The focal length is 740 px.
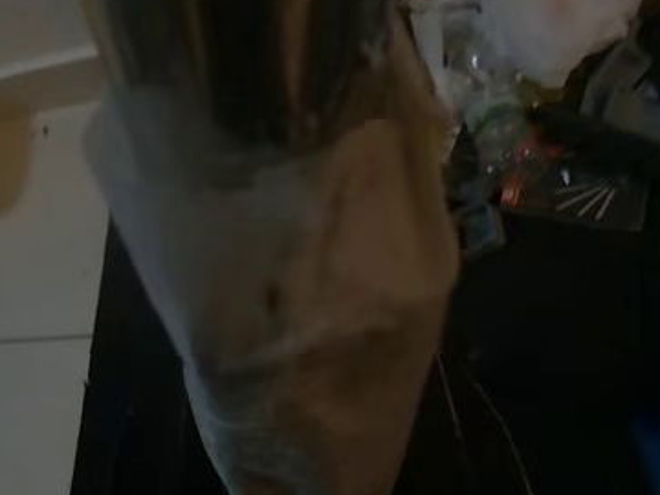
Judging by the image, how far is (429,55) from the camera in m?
0.827

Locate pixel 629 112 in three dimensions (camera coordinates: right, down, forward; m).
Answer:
(0.305, -0.139, 0.779)

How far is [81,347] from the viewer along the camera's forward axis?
890 millimetres

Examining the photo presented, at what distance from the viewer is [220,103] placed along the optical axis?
0.055m

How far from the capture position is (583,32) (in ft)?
2.467

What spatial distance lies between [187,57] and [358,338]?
0.090 ft

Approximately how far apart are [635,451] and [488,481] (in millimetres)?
690

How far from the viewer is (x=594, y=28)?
754 mm

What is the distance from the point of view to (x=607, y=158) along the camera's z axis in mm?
773

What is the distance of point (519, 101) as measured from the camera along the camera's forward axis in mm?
762

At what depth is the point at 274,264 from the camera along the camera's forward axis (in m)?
0.060

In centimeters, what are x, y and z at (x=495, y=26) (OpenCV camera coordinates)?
(17.3, -23.2, 78.0)

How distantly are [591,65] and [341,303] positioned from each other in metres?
0.792

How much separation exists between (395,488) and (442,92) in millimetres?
778

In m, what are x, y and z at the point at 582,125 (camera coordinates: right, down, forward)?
(0.257, -0.126, 0.777)

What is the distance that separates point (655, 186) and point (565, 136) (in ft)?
0.322

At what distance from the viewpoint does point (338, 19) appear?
0.053 metres

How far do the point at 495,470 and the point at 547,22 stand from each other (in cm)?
74.5
